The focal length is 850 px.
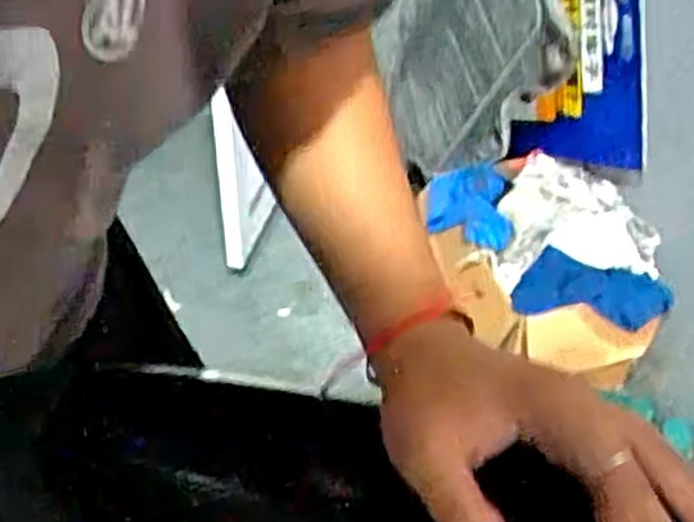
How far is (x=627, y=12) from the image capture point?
1.168 m

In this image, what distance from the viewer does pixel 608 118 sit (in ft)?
4.147

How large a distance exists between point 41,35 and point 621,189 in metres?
1.100

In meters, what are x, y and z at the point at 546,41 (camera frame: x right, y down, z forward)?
(0.293, -0.321, 1.259)

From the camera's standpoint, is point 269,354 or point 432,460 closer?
point 432,460

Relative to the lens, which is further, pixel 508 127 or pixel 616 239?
pixel 508 127

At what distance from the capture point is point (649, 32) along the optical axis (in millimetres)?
1113

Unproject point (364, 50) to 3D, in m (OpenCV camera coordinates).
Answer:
(0.009, -0.110, 0.450)

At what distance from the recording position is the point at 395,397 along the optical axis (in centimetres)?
40.1

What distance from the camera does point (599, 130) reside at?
1286mm

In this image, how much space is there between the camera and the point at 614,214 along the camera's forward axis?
126.1 centimetres

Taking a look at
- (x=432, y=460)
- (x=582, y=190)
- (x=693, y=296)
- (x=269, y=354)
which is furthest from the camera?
(x=269, y=354)

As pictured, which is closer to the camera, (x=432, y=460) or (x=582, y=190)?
(x=432, y=460)

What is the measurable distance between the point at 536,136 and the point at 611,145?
0.187m

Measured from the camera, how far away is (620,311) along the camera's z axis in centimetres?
126.9

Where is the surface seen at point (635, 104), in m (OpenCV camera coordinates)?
(0.402, -0.217, 1.193)

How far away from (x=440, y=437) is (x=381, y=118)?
181 millimetres

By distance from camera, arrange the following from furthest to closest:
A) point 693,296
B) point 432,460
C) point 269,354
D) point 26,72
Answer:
point 269,354 > point 693,296 > point 432,460 > point 26,72

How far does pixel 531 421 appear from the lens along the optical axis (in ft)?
1.205

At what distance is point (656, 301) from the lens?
1.218 metres

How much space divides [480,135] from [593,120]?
19.4cm

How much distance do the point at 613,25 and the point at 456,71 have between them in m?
0.278

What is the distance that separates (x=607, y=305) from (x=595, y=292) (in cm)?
2.7
